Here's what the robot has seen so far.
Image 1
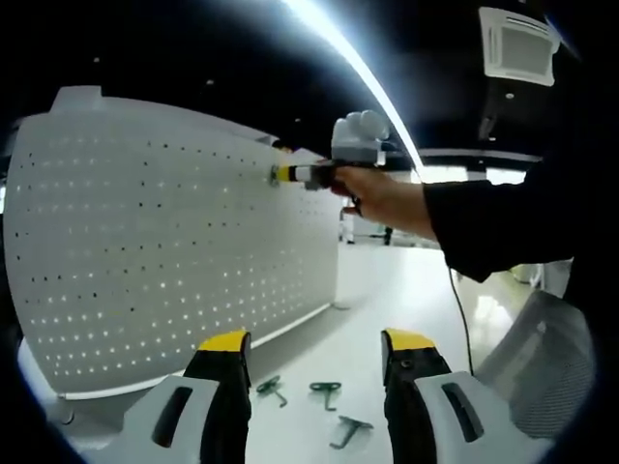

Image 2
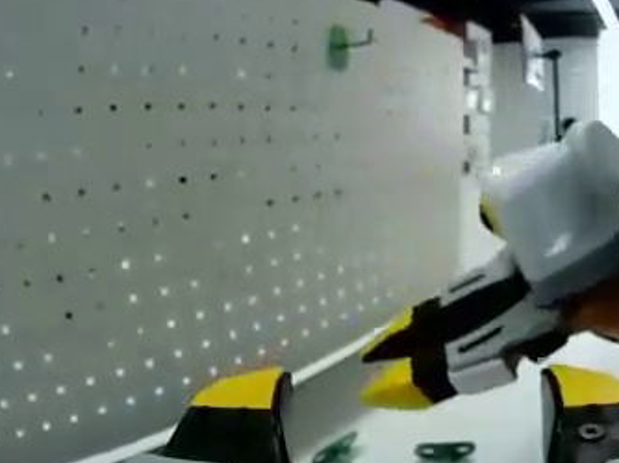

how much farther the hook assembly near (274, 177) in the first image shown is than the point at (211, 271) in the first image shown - 3.5 in
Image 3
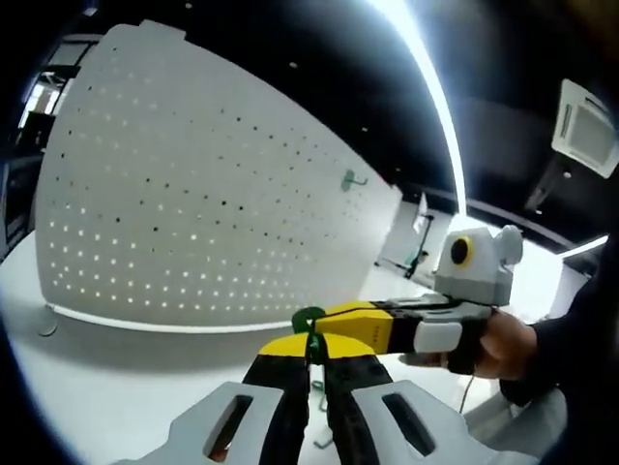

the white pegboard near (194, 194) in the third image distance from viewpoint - 8.2 in
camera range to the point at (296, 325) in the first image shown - 17.2 in
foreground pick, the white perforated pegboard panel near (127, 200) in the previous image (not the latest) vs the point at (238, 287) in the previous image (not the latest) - the white perforated pegboard panel near (127, 200) in the previous image (not the latest)
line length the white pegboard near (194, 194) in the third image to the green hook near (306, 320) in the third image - 7.5 in
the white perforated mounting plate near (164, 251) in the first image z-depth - 8.4 in
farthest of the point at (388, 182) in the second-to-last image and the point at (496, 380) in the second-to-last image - the point at (388, 182) in the second-to-last image
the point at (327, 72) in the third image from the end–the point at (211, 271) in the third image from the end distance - 107.5 in
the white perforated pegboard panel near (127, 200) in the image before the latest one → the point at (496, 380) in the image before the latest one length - 9.9 in
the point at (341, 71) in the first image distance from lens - 76.8 in
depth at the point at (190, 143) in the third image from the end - 8.8 in
